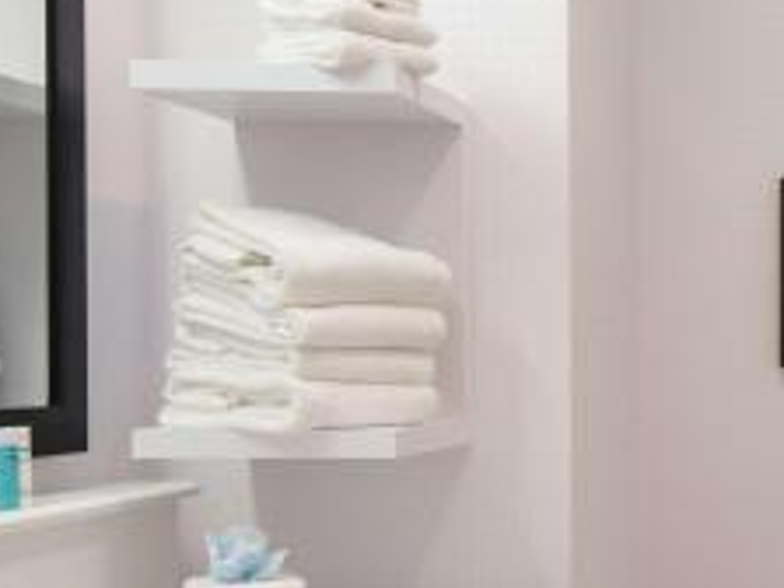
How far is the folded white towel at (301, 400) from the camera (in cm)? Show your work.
Opposite edges: (164, 395), (437, 414)
Actual size ≈ 32.1 cm
Size in the image = √((437 − 164)² + (414 − 395)²) = 274 px
Focal length ≈ 2100 px
Depth = focal length × actual size / size in the image = 2100 × 32.1 / 274 = 246.0 cm
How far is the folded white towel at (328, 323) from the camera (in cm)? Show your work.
Opposite edges: (178, 316), (449, 328)
Actual size ≈ 31.9 cm
Size in the image = √((449 − 178)² + (328 − 316)²) = 271 px
Depth = focal length × actual size / size in the image = 2100 × 31.9 / 271 = 247.2 cm
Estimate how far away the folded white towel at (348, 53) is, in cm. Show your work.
Opposite edges: (261, 50), (437, 55)
Actual size ≈ 20.5 cm
Size in the image = √((437 − 261)² + (55 − 50)²) = 176 px
Depth = focal length × actual size / size in the image = 2100 × 20.5 / 176 = 244.6 cm
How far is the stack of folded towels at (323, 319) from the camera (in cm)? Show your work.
Opposite edges: (171, 323), (449, 323)
Actual size ≈ 32.7 cm
Size in the image = 449 − 171 = 278 px
Depth = focal length × actual size / size in the image = 2100 × 32.7 / 278 = 247.0 cm
